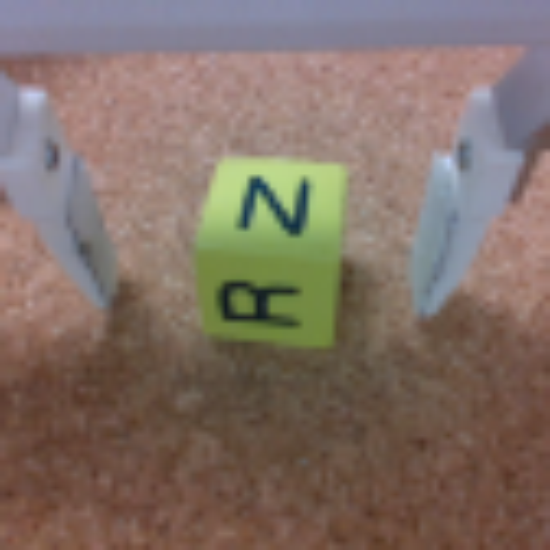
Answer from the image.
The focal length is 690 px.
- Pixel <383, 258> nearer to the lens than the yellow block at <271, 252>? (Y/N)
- N
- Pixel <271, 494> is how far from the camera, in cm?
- Depth: 15.1 cm.
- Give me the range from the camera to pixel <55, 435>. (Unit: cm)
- I'd estimate 16.2 cm.
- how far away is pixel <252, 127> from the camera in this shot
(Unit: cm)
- Roughly 24.8 cm from the viewpoint.
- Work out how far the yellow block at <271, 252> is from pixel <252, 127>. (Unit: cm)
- 10.3 cm
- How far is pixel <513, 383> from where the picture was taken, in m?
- Estimated at 0.170 m.
